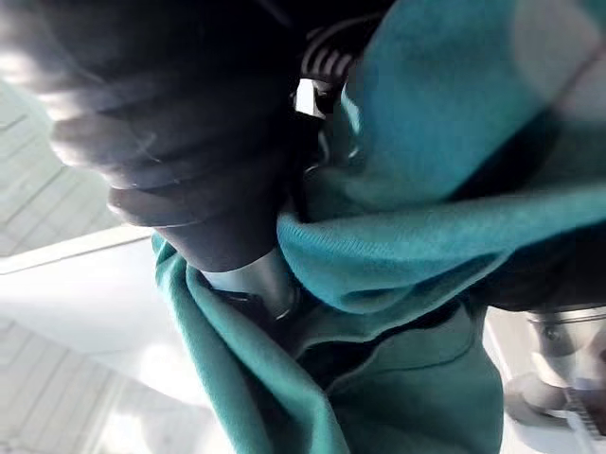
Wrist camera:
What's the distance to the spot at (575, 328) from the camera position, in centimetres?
Around 9.2 cm.
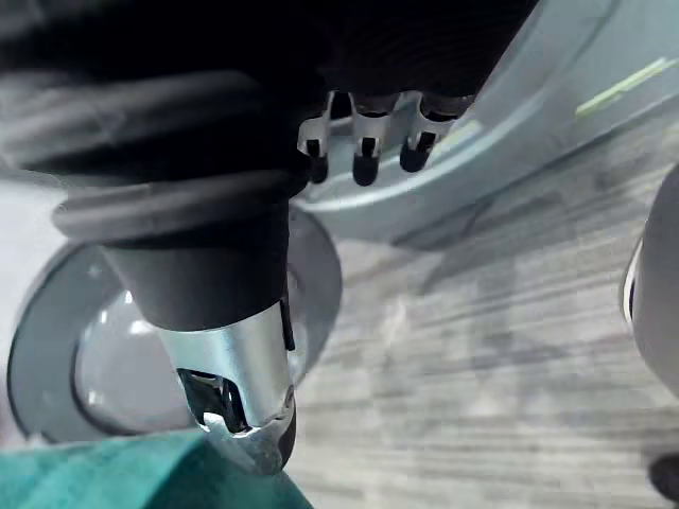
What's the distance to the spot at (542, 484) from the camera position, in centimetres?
Around 51.0 cm.
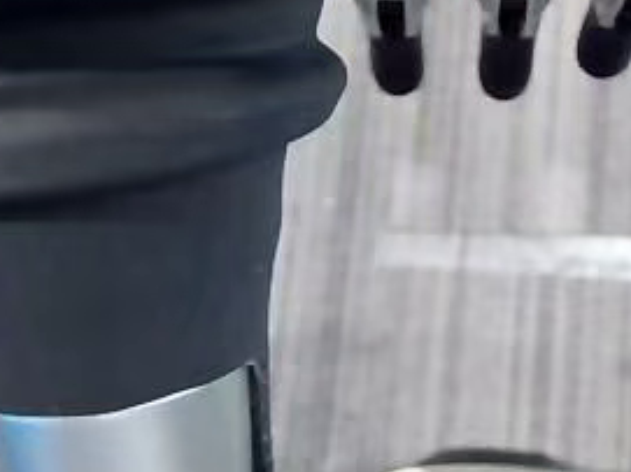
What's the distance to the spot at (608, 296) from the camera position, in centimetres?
Around 45.5 cm.
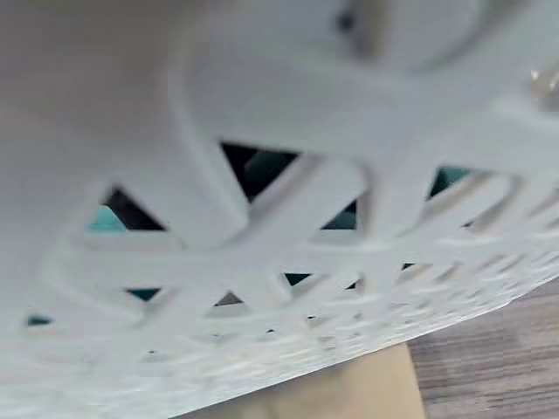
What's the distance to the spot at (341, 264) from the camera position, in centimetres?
Around 6.0 cm.
